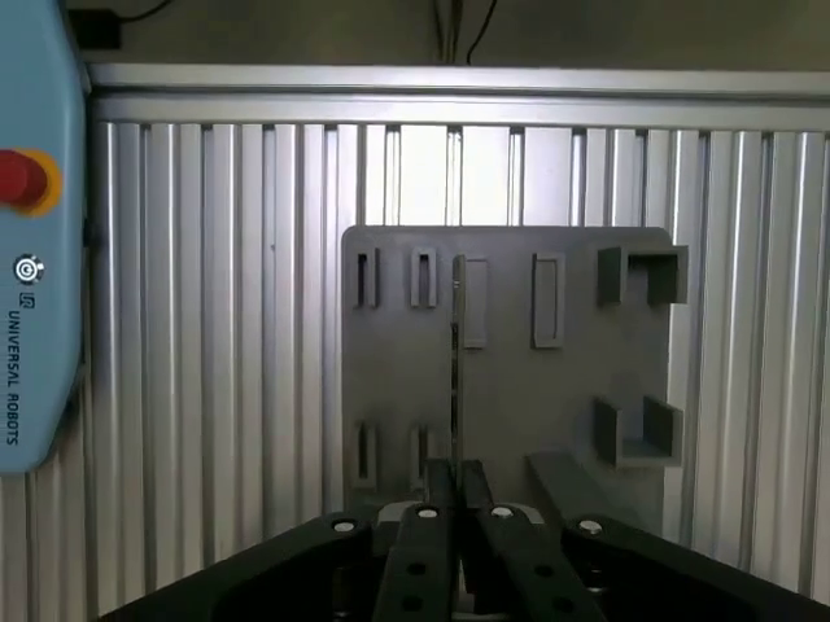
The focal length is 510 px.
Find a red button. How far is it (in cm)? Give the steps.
Position in the image: (23, 180)
Opposite edges: (23, 156), (23, 207)
Apparent span = 207 - 156 = 51 px
Real span ≈ 2.8 cm
Distance = focal length · real span / apparent span = 510 · 2.8 / 51 = 28.0 cm
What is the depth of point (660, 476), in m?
0.328
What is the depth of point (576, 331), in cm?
32.0
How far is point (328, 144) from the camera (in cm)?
32.8
